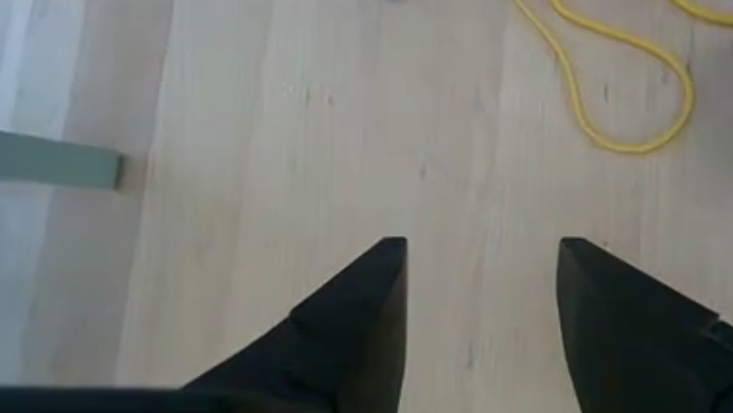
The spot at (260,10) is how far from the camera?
24.5 cm

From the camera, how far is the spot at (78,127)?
27.7 cm

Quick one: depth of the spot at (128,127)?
26.5 cm

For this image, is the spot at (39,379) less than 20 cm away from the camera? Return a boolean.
false

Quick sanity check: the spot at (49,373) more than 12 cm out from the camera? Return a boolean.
true

